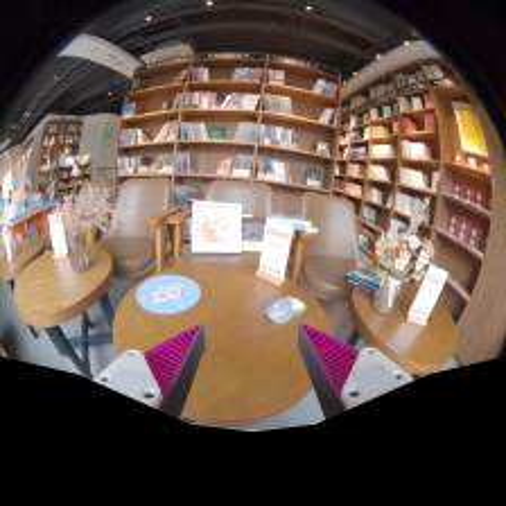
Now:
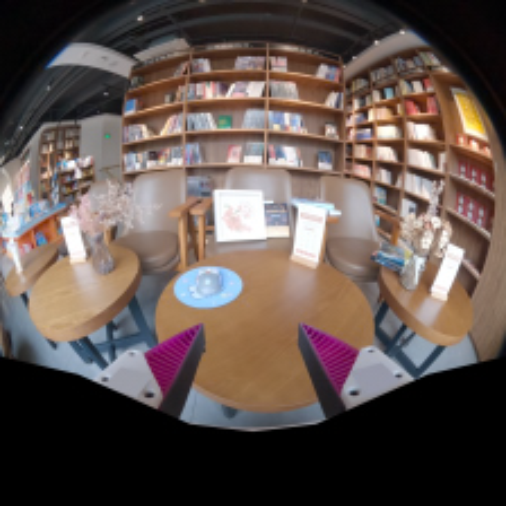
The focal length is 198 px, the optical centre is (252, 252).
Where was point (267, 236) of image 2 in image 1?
[243, 249]
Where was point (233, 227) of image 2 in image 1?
[209, 238]
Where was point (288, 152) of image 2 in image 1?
[276, 167]
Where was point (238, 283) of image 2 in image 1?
[196, 294]
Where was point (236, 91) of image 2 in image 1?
[231, 102]
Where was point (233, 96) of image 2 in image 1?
[228, 107]
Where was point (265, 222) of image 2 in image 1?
[241, 236]
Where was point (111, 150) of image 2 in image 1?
[109, 150]
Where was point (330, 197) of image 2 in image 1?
[311, 214]
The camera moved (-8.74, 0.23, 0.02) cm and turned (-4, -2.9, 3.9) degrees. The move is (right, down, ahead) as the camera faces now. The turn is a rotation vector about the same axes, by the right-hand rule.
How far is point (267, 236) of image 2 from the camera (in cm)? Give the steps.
Match in image 1: (243, 249)
Lens distortion: small
Corrected for the turn = (243, 249) rotated by (4, 2.9, -3.9) degrees = (252, 235)
Parallax in x = 252 − 267 = -15 px
Pixels from centre = 252 − 252 = 0 px
Depth = (focal length × move right − pixels from centre × move ahead) ÷ parallax = (198 × (-8.74) − 0 × 0.02) ÷ (-15) = (-1730.52 − 0) ÷ (-15) = -1730.52 ÷ (-15) = 115.4 cm
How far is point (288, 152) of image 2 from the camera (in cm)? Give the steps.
Match in image 1: (276, 167)
Lens distortion: too large to triangulate
Depth by eye ≈ 185.6 cm
